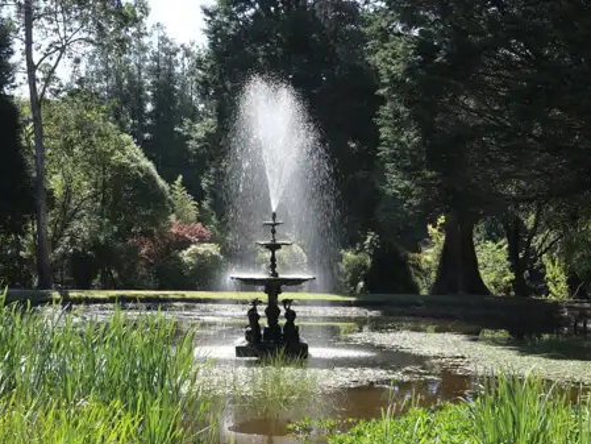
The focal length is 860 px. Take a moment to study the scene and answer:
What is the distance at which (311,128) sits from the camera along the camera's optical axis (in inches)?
1267

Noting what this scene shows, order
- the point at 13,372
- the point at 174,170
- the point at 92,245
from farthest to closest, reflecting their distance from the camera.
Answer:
the point at 174,170 > the point at 92,245 > the point at 13,372

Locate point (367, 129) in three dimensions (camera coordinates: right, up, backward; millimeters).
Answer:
(2618, 3332, -30989)

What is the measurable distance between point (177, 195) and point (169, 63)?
31.1m

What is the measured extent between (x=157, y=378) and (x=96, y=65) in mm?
63049

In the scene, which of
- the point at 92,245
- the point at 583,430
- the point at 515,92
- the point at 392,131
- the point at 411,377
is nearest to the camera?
the point at 583,430

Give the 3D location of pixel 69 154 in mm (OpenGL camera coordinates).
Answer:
(-8085, 2397, -30655)

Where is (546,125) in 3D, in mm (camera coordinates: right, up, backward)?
(5275, 2016, -17958)

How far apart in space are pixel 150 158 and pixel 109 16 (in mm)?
27528

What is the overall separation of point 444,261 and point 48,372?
70.2 ft

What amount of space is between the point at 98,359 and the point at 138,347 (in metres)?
0.27

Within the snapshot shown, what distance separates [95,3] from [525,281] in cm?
1804

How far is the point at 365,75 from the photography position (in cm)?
3140

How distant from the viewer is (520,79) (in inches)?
714

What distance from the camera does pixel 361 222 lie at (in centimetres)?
3061

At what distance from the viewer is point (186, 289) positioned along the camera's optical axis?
30144 millimetres

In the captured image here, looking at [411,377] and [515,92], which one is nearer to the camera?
[411,377]

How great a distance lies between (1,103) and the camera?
91.6ft

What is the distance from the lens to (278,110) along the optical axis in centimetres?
3341

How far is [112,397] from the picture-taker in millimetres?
5509

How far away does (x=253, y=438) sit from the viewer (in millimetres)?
6813

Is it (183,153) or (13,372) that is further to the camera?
(183,153)

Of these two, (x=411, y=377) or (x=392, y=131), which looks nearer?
(x=411, y=377)
